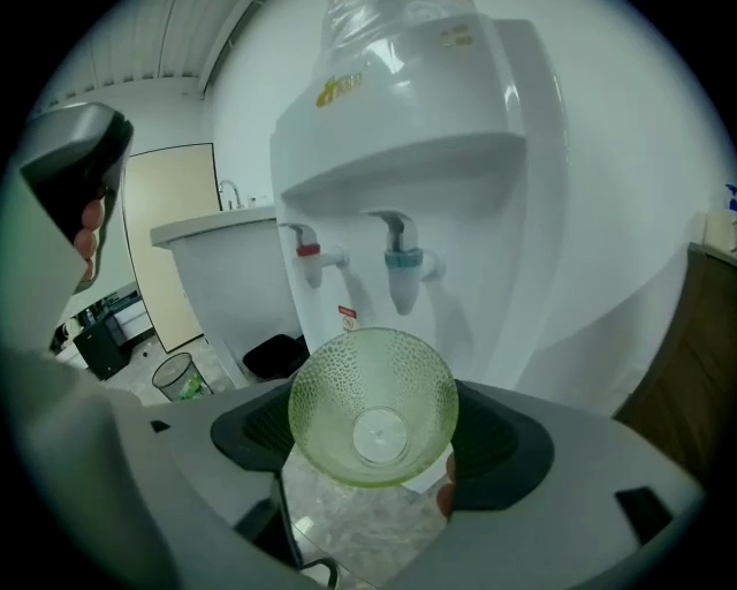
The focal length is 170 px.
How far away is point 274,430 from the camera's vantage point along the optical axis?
0.059 m

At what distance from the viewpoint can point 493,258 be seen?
91 millimetres

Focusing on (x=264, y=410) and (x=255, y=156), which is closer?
(x=264, y=410)

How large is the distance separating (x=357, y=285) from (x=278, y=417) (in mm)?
146

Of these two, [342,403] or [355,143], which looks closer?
[342,403]

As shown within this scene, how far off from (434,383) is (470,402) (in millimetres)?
19

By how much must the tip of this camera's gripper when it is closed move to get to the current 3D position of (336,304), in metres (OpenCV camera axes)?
(-0.037, -0.038, 0.121)

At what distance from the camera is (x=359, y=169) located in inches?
4.84

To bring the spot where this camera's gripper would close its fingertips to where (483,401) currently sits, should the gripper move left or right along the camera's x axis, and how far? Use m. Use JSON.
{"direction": "right", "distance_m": 0.054}

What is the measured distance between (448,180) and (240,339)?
0.783m

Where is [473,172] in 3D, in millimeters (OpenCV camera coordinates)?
(60, -70, 80)

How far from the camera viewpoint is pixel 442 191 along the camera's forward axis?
0.097 m

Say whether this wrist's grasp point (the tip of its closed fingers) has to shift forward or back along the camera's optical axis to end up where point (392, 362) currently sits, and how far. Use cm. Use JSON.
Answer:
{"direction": "back", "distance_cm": 2.4}

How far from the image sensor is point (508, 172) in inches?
2.63

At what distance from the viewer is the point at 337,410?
7.9cm

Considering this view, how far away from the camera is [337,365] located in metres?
0.083

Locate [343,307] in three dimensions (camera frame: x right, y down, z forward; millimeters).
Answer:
(-34, 17, 222)

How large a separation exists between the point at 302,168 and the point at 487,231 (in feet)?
0.584

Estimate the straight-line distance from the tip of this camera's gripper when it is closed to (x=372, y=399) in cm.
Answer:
2.6

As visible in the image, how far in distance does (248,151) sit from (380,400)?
1.259 metres

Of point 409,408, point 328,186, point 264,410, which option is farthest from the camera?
point 328,186

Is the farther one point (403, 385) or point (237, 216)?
point (237, 216)

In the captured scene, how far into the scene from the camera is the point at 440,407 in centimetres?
7.2

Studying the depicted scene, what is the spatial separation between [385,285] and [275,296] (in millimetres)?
672

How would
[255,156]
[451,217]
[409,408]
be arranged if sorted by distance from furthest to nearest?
[255,156] → [451,217] → [409,408]

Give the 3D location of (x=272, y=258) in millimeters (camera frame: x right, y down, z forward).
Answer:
(-393, -141, 638)

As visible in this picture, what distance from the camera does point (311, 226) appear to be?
0.646 feet
